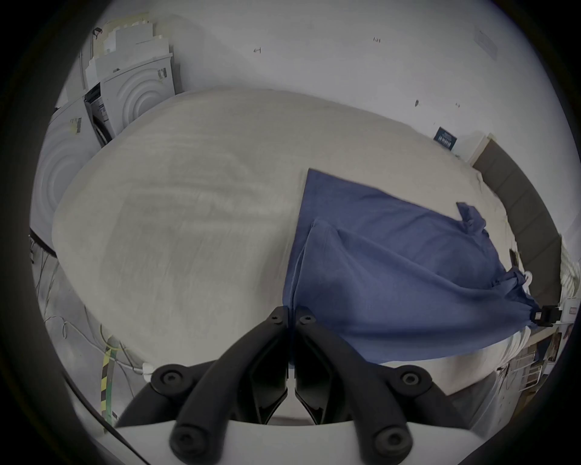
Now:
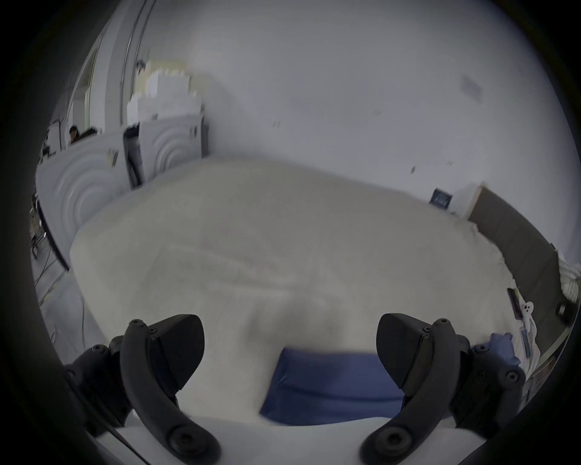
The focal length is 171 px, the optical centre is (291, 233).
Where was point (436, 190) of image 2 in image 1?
[440, 129]
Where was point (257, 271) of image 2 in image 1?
[235, 199]
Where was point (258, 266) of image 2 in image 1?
[236, 194]
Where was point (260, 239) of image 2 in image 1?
[238, 162]
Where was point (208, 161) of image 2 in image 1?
[182, 96]
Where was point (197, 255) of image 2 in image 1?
[164, 192]
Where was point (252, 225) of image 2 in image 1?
[229, 149]
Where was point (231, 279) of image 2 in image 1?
[202, 213]
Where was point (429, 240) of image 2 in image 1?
[434, 174]
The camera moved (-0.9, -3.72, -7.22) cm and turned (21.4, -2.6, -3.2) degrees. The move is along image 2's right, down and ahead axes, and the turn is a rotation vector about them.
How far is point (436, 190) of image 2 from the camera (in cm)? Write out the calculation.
Same point in image 1: (440, 129)
Lens distortion: too large to triangulate
Estimated depth ≈ 90.9 cm
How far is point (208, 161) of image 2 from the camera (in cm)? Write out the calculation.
Same point in image 1: (182, 96)
Lens distortion: too large to triangulate
Estimated depth ≈ 96.0 cm
